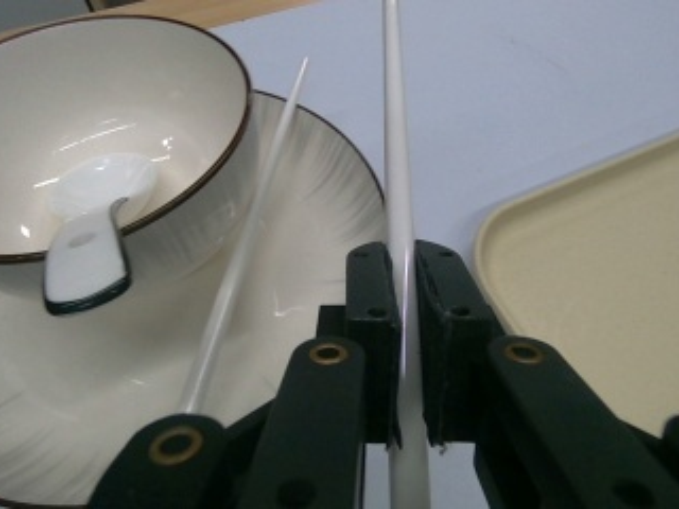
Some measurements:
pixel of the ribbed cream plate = column 319, row 200
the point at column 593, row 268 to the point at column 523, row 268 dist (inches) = 1.2
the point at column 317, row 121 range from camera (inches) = 8.2
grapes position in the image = no grapes in this image
